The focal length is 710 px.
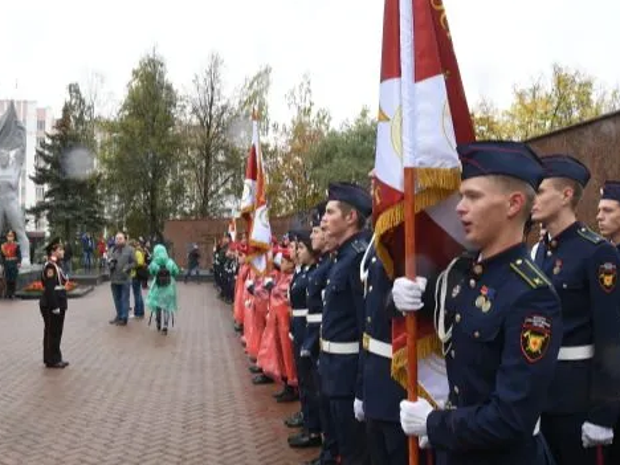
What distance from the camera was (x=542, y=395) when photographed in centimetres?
250

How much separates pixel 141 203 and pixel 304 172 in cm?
1304

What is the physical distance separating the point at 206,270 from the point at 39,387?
29.0 m

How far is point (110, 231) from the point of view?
154ft

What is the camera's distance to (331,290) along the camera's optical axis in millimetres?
4956

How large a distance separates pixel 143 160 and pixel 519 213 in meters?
43.0

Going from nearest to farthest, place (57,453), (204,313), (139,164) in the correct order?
(57,453) → (204,313) → (139,164)

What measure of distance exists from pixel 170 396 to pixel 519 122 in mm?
30945

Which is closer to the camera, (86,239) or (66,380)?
(66,380)

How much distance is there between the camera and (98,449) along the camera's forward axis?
21.0 ft

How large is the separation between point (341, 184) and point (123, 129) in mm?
41093

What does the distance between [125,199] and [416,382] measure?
43752 millimetres

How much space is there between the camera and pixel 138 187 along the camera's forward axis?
44418 millimetres

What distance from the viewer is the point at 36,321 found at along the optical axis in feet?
54.3

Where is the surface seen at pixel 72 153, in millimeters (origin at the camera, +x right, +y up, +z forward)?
(-14025, 4688, 41216)

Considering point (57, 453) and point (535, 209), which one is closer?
point (535, 209)

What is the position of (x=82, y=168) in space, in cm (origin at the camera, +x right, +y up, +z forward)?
(-1355, 379, 4171)

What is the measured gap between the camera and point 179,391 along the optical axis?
29.7ft

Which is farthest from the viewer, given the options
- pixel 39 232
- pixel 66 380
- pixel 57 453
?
pixel 39 232

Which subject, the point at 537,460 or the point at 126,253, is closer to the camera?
the point at 537,460

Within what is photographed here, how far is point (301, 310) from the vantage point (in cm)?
670

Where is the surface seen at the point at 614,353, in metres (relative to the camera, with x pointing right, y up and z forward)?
(1.55, -0.62, 3.69)

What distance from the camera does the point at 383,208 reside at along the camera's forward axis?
3.42 meters
